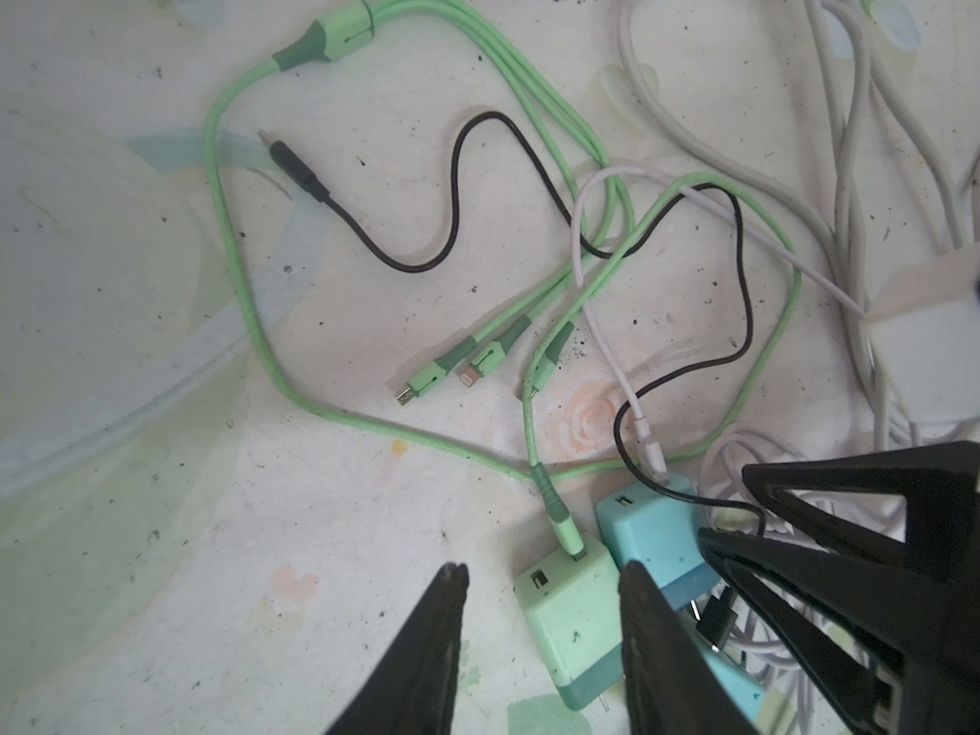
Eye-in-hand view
Prompt: If I poke the black plug located at [282, 154] on its right side, will it slide toward the centre of the photo?
Response: no

Prompt: Is it false or true that the black plug located at [282, 154] lies on the side of the small teal cube-shaped charger plug located at [650, 524] opposite the right?
Response: true

Prompt: After a top-bottom mirror of this image, would the small teal cube-shaped charger plug located at [650, 524] sit in the right or left half?
Response: right

